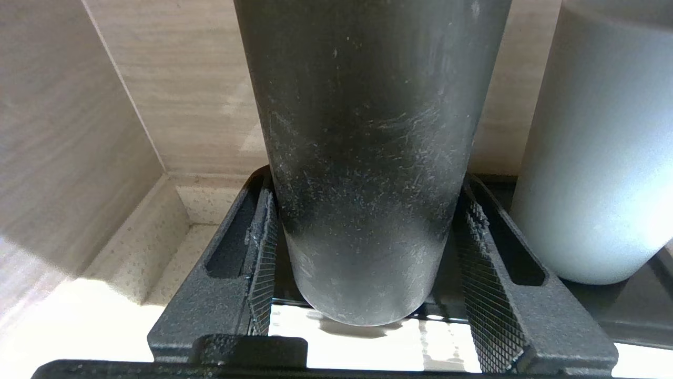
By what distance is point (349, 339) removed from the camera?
0.168 m

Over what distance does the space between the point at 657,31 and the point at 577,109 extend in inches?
1.35

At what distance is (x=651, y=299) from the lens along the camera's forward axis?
0.164 m

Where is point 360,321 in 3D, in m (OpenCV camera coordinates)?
(0.011, 0.055, 0.147)

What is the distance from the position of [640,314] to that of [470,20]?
6.70 inches

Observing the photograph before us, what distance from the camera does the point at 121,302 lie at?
8.93 inches

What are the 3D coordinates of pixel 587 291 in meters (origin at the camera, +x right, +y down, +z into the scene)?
(0.128, 0.049, 0.173)

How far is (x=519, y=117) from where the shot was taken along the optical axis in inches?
8.45

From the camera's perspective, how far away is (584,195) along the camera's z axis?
0.474 ft

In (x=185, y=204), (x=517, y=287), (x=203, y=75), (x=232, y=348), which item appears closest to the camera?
(x=232, y=348)

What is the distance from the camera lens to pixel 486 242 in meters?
0.115

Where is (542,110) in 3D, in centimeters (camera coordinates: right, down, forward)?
(8.8, -3.6, 14.4)

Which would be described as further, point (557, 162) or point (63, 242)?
point (63, 242)

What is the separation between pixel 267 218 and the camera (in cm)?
12.7

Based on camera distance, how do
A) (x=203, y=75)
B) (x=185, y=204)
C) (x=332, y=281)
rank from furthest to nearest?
1. (x=185, y=204)
2. (x=203, y=75)
3. (x=332, y=281)

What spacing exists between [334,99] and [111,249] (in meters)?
0.218

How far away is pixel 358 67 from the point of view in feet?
0.259

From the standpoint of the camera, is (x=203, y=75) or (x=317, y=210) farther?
(x=203, y=75)

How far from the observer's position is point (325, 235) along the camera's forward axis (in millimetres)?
119

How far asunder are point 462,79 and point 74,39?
233 mm

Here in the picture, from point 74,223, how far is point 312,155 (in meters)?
0.190

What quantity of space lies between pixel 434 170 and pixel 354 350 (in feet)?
0.340
